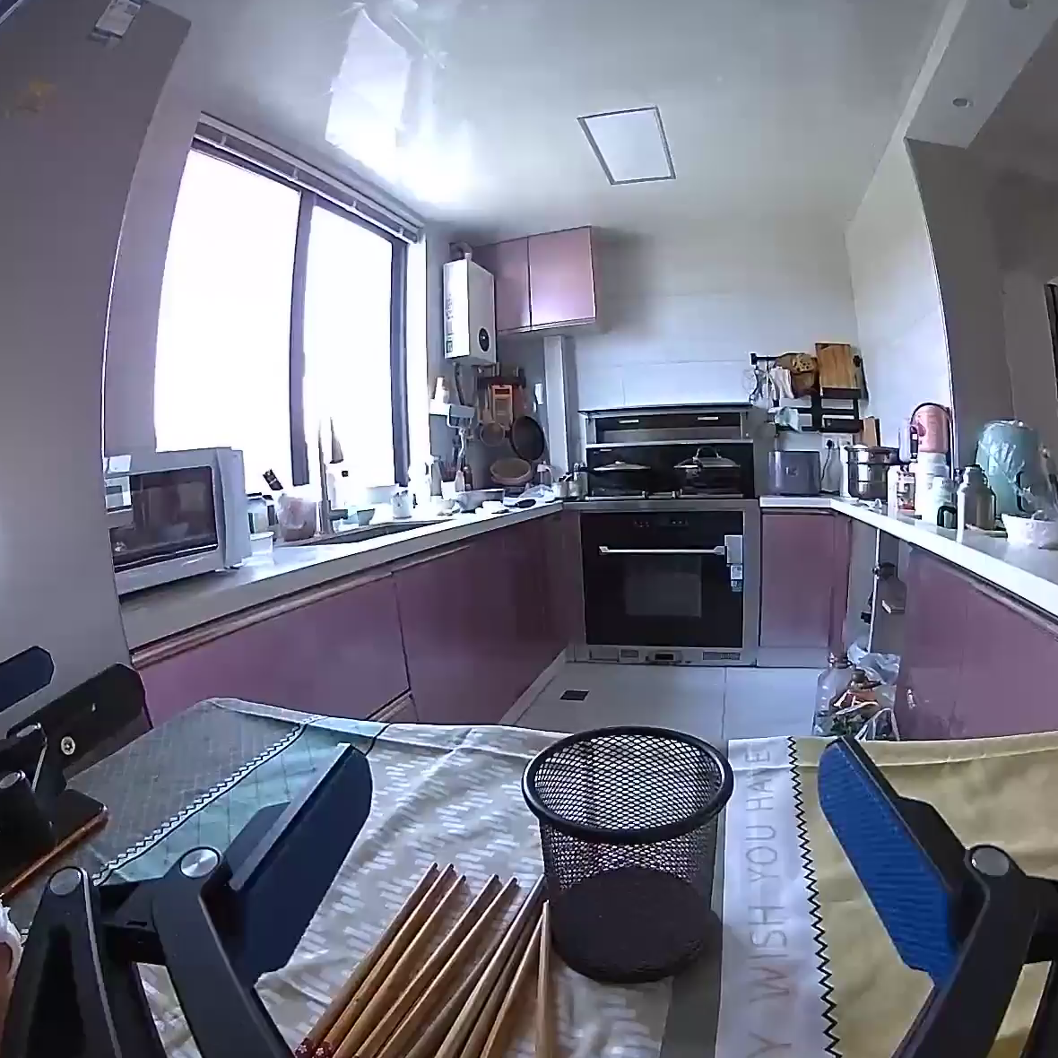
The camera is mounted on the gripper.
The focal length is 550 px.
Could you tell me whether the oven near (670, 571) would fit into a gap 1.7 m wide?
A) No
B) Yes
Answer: B)
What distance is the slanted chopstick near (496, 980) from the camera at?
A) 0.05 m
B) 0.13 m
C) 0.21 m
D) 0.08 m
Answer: C)
